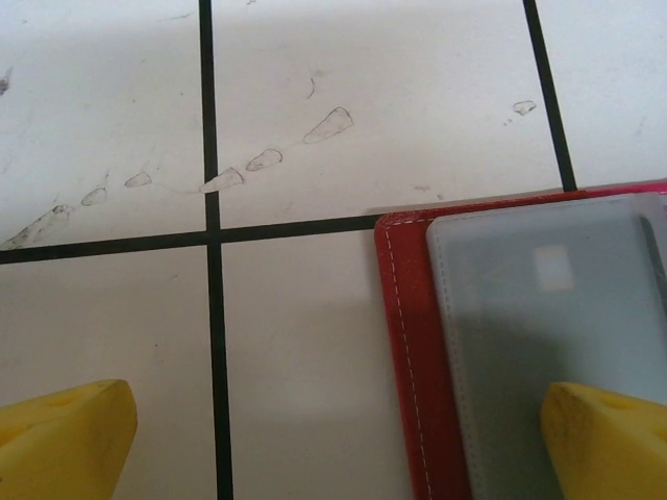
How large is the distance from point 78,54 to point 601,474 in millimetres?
169

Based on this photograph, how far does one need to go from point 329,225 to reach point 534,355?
0.200 feet

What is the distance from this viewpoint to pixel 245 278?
11.1 centimetres

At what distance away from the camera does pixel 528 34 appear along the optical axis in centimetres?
12.4

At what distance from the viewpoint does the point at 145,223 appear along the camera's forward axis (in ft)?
0.373

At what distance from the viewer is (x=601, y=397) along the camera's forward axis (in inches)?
3.20

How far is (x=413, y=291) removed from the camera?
10.6cm

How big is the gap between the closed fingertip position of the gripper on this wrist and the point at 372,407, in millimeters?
15

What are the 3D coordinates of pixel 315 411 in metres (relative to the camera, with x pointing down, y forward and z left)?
(0.040, 0.104, 0.004)

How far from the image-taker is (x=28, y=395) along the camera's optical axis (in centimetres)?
10.5

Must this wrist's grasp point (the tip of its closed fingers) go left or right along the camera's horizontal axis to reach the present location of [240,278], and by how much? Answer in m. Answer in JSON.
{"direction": "left", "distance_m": 0.026}

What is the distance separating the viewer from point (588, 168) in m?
0.115

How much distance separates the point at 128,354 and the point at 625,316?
0.416 feet

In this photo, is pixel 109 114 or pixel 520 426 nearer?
pixel 520 426

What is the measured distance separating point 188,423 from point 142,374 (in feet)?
0.057

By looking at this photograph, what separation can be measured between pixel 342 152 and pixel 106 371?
0.282ft

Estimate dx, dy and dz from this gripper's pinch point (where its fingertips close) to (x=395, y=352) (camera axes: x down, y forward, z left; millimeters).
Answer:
(-9, 12, -15)

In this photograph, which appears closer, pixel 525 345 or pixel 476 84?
pixel 525 345

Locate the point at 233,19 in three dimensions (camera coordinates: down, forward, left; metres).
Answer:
(-0.072, 0.125, 0.030)

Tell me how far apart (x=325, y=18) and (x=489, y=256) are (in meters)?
0.086

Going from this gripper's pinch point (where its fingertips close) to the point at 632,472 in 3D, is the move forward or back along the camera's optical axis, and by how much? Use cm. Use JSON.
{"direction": "back", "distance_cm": 2.6}

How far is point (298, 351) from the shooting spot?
10.7 centimetres

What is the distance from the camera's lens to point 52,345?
0.108m

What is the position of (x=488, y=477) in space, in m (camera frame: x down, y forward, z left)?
(0.053, 0.097, -0.037)
